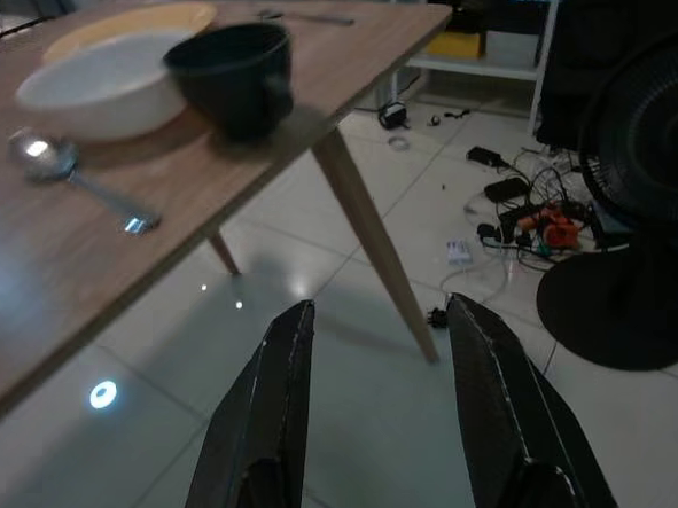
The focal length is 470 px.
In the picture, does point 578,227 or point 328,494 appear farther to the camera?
point 578,227

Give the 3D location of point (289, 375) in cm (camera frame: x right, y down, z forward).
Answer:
(-0.8, 2.0, 7.8)

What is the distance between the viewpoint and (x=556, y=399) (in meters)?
0.07

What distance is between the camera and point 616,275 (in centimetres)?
95.0

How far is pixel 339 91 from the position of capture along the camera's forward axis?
0.40 meters

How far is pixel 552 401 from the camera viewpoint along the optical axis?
0.07m

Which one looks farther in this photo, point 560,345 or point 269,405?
point 560,345

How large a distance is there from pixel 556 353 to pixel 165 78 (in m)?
0.88

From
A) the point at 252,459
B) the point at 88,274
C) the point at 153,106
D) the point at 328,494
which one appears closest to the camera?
the point at 252,459

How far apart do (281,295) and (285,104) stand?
818 millimetres

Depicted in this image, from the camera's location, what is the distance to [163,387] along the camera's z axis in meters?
0.98

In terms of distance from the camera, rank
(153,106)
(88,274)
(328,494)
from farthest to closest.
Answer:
(328,494) > (153,106) > (88,274)

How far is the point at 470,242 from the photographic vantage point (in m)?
1.21

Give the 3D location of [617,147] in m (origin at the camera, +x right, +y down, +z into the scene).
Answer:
(0.422, -0.161, 0.706)

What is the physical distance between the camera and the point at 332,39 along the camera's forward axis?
490 mm

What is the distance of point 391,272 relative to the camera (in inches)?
29.94

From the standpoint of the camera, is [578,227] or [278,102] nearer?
[278,102]

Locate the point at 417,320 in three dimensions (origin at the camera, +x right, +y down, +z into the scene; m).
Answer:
(0.143, 0.123, 0.863)

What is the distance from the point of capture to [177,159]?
35.7 centimetres

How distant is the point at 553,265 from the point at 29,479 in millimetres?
1175

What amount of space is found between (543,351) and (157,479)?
0.78 meters

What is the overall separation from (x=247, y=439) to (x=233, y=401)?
0.037ft

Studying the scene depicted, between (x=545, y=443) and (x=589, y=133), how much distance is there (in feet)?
2.63
